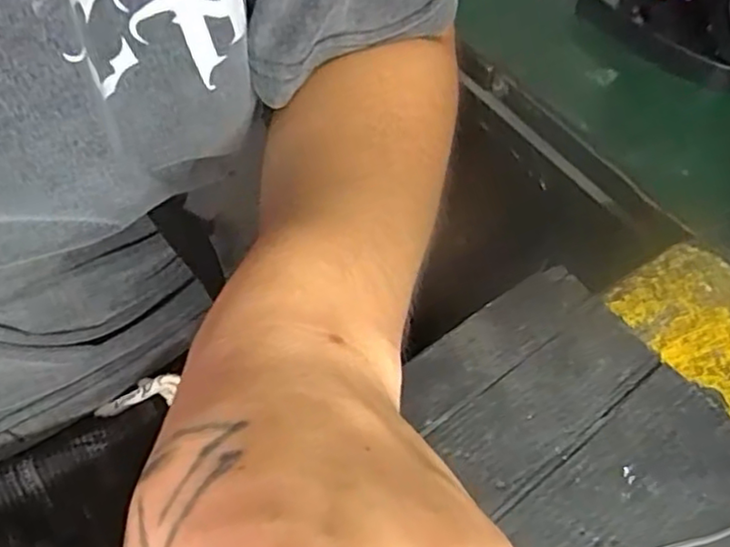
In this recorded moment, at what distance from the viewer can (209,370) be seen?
6.02 inches

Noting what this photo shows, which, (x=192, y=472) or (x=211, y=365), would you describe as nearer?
(x=192, y=472)

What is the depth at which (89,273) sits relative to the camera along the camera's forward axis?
0.31 meters

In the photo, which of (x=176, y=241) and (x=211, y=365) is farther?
(x=176, y=241)

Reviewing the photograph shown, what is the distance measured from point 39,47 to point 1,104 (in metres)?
0.02

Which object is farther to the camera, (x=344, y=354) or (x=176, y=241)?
(x=176, y=241)

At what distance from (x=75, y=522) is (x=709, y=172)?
14.31 inches

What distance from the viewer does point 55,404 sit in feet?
1.06

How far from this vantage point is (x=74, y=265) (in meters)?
0.31

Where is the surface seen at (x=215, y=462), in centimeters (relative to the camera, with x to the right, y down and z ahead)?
(-3.0, 3.8, 12.3)

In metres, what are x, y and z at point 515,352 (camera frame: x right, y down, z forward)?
(0.061, 0.033, 0.254)

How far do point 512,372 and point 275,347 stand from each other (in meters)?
0.12

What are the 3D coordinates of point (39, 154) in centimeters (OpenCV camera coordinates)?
(-11.1, -3.8, 22.9)

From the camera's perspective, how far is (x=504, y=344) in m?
0.26

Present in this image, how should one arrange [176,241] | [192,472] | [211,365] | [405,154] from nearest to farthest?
[192,472]
[211,365]
[405,154]
[176,241]

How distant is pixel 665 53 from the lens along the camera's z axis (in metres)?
0.39

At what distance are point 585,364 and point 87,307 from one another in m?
0.23

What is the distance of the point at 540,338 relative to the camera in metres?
0.26

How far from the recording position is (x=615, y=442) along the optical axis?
0.23m

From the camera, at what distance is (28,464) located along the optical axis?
289mm

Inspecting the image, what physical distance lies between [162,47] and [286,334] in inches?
5.56

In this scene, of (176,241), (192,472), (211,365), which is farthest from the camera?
(176,241)

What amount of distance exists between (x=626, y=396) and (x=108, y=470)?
237mm
